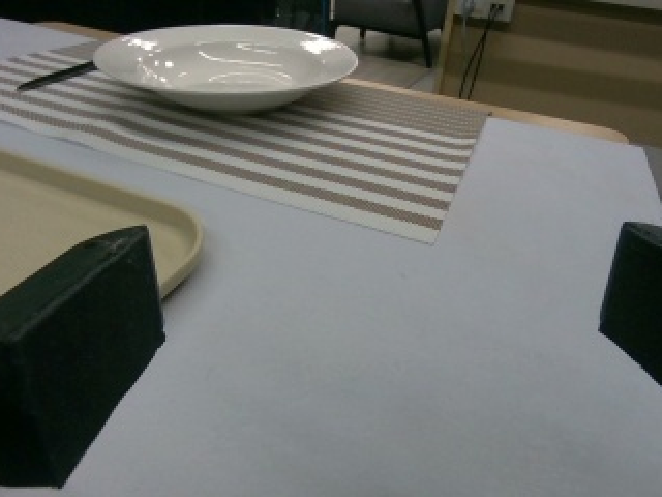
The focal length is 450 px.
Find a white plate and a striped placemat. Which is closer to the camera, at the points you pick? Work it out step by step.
White plate: at (220, 67), depth: about 43.4 cm
Striped placemat: at (354, 156), depth: about 31.7 cm
Compare the depths: 31.7 < 43.4
Closer to the camera: striped placemat
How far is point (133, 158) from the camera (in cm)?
29.3
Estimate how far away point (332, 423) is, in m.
0.151
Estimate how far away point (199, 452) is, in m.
0.140
